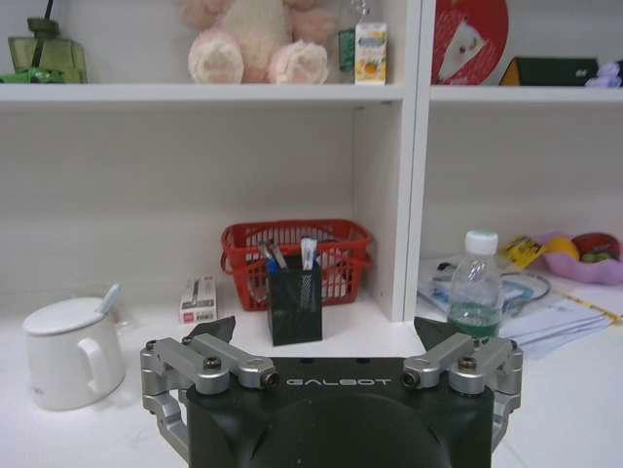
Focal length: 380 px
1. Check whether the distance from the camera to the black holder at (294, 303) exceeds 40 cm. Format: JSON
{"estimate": true}
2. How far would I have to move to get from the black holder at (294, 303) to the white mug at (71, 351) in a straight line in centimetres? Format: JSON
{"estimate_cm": 26.1}
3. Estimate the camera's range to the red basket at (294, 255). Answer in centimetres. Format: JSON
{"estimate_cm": 58.4}
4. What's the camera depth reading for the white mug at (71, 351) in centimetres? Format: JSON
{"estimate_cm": 39.6}
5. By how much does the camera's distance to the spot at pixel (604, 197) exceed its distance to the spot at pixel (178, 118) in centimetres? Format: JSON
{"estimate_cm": 17.8}
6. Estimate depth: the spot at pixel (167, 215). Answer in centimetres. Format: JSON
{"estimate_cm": 72.3}
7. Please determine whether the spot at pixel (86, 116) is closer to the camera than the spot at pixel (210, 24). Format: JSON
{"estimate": false}
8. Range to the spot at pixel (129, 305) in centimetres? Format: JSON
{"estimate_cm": 65.8}
